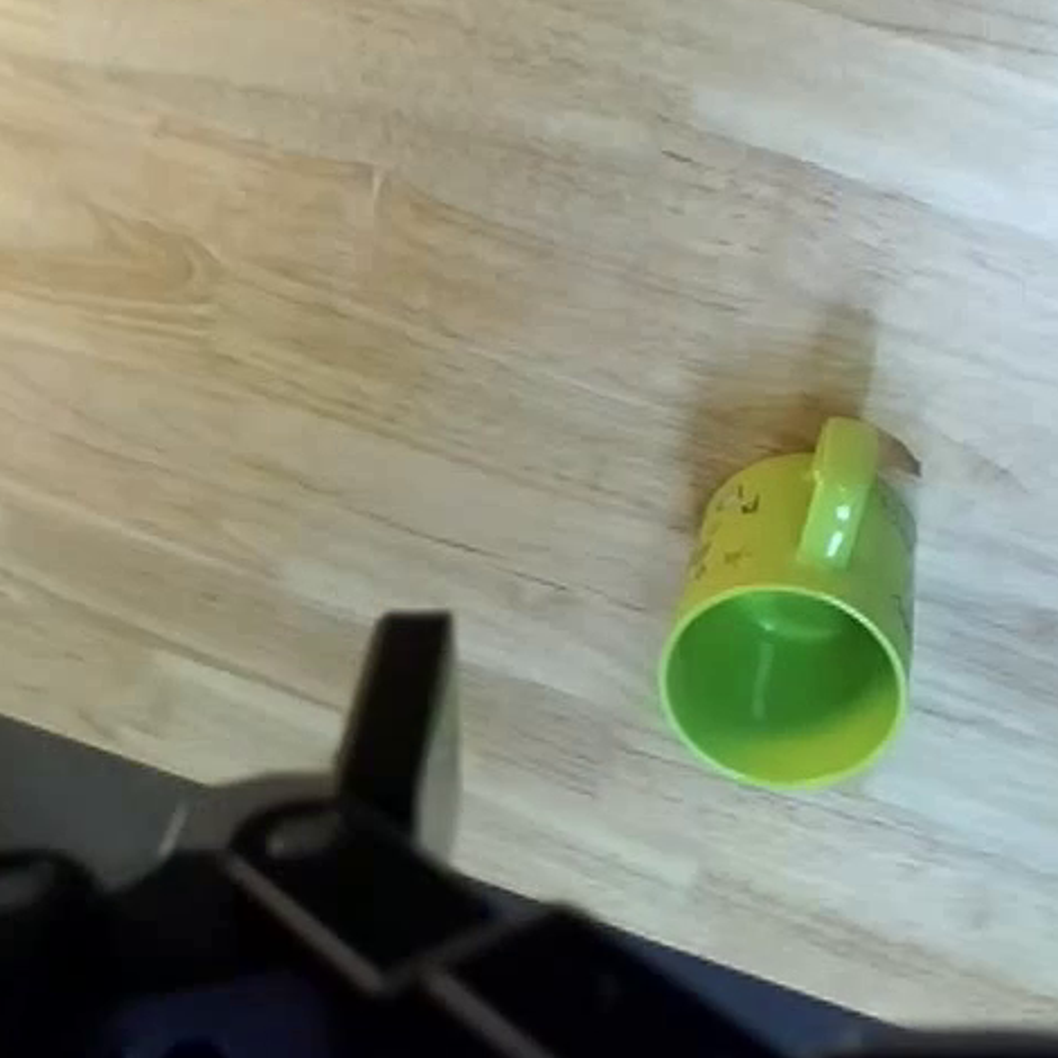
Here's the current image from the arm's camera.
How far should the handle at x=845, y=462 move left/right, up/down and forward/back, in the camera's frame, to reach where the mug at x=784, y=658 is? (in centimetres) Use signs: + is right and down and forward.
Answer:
-1.2, +7.4, +7.7
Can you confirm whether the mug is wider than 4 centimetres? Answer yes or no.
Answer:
yes
